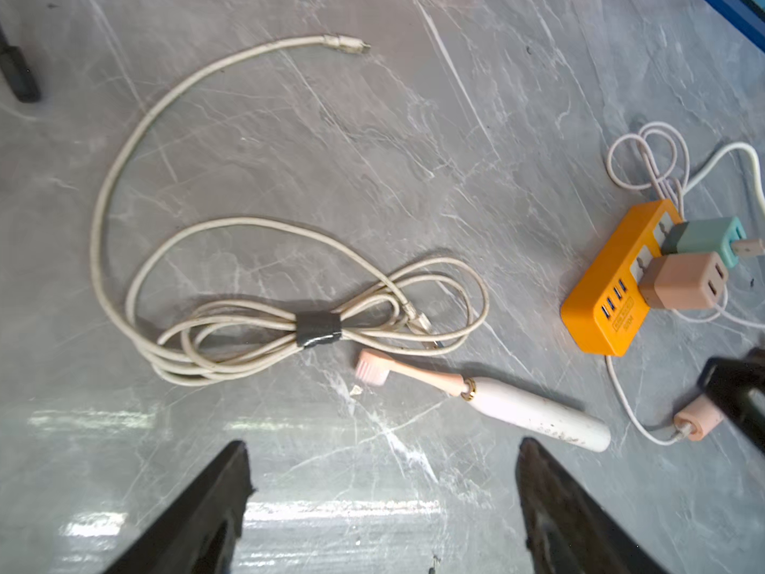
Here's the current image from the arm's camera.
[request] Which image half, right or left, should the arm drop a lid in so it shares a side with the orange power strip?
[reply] right
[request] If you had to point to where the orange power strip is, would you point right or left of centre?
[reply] right
